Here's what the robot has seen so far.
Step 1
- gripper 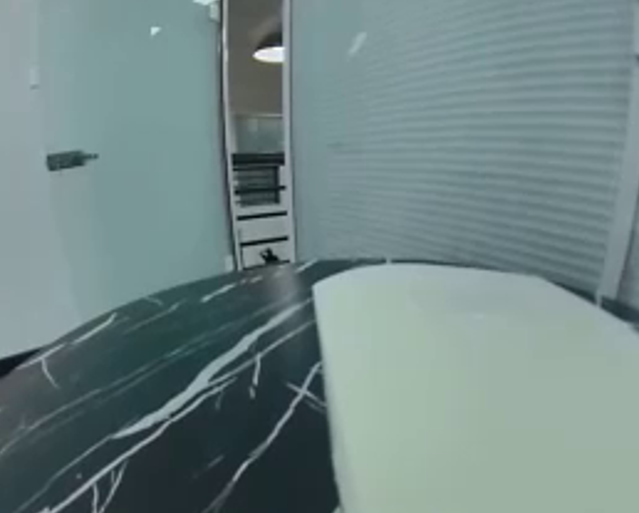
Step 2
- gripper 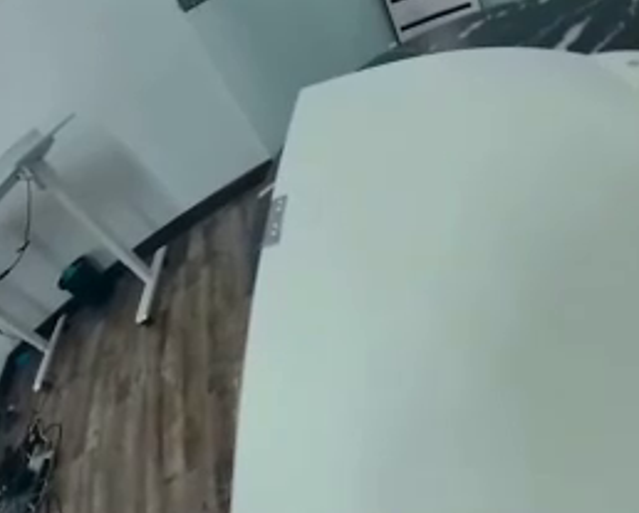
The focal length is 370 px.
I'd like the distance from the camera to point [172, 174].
204 centimeters.
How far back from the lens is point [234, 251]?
About 177 centimeters from the camera.
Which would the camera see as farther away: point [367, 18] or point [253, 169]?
Point [253, 169] is farther.
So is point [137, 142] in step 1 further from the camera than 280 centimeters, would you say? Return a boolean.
false
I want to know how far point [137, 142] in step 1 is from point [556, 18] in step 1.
It comes to 178 centimeters.
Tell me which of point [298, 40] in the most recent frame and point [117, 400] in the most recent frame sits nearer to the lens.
It's point [117, 400] in the most recent frame.
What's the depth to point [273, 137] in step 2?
Approximately 193 centimeters.
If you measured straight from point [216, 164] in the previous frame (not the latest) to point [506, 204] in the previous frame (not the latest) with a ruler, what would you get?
Around 171 centimeters.
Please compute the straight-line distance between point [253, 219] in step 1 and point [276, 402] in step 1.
Close to 228 centimeters.
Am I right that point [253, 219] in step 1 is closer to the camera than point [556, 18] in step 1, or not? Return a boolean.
false
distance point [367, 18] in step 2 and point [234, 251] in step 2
It comes to 131 centimeters.
